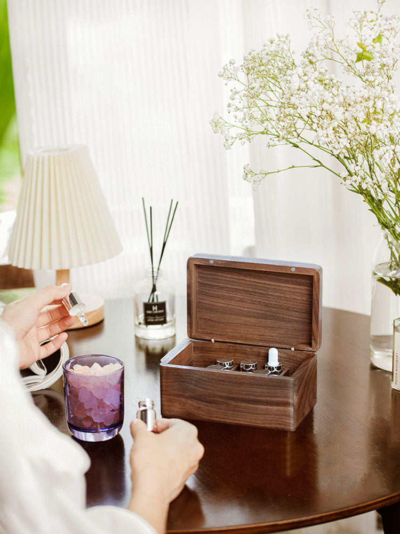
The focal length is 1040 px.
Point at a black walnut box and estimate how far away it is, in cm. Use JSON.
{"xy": [241, 332], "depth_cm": 137.0}
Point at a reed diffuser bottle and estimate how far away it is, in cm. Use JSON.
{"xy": [155, 290], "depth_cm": 160.4}
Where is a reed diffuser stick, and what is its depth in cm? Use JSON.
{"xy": [163, 247], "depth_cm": 155.1}
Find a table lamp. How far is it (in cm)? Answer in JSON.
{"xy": [63, 219], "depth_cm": 157.7}
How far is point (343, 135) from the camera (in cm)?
123.5
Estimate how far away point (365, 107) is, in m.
1.23
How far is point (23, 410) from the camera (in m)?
0.96
